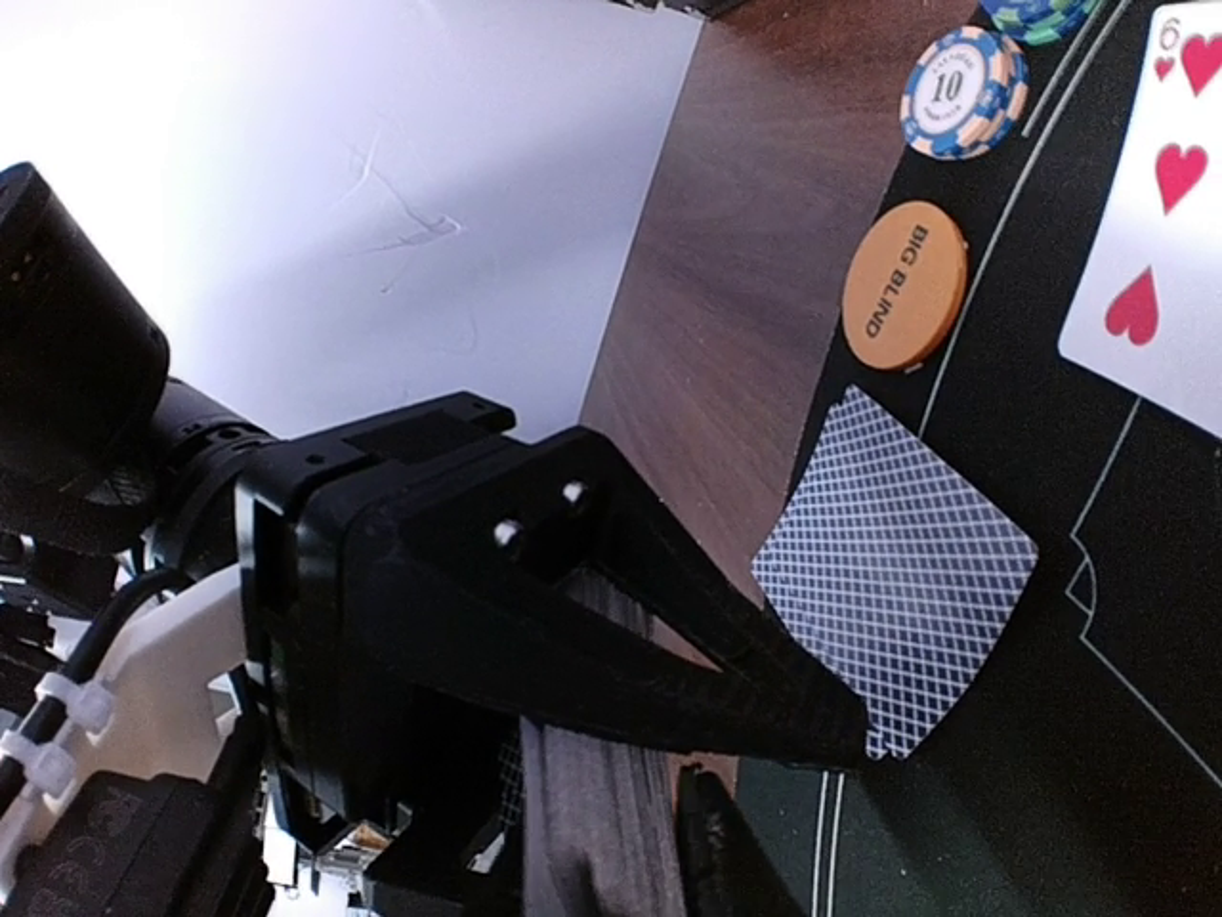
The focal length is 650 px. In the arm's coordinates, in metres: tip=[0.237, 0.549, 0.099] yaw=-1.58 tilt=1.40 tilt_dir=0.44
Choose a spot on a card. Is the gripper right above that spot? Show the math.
Card: at (892, 572)
Going straight down, the gripper lands at: (631, 800)
Offset right in the picture ~ -0.006 m (as if seen from straight overhead; perspective puts the point's pixel right of the landing spot)
Offset up in the picture ~ 0.056 m
Picture right, in the arm's axes = (cos(yaw), sin(yaw)) = (cos(-1.58), sin(-1.58)) = (-0.009, -1.000)
Picture up, in the arm's axes = (-sin(yaw), cos(yaw)) = (1.000, -0.009)
Move = offset right * picture right + offset up * picture up = -0.006 * (-0.009, -1.000) + 0.056 * (1.000, -0.009) = (0.056, 0.005) m
Target = tip + move = (0.237, 0.549) + (0.056, 0.005) = (0.293, 0.554) m
Length of the move = sqrt(0.056**2 + 0.005**2) = 0.056 m
Lined up (within 0.02 m)? 0.056 >= 0.02, so no
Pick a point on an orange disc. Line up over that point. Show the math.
Orange disc: at (905, 287)
Going straight down, the gripper lands at: (631, 800)
Offset right in the picture ~ 0.036 m
Offset up in the picture ~ 0.118 m
Picture right, in the arm's axes = (cos(yaw), sin(yaw)) = (cos(-1.58), sin(-1.58)) = (-0.009, -1.000)
Picture up, in the arm's axes = (-sin(yaw), cos(yaw)) = (1.000, -0.009)
Move = offset right * picture right + offset up * picture up = 0.036 * (-0.009, -1.000) + 0.118 * (1.000, -0.009) = (0.118, -0.037) m
Target = tip + move = (0.237, 0.549) + (0.118, -0.037) = (0.355, 0.512) m
Length of the move = sqrt(0.118**2 + (-0.037)**2) = 0.124 m
Lined up already (within 0.02 m)? 0.124 >= 0.02, so no
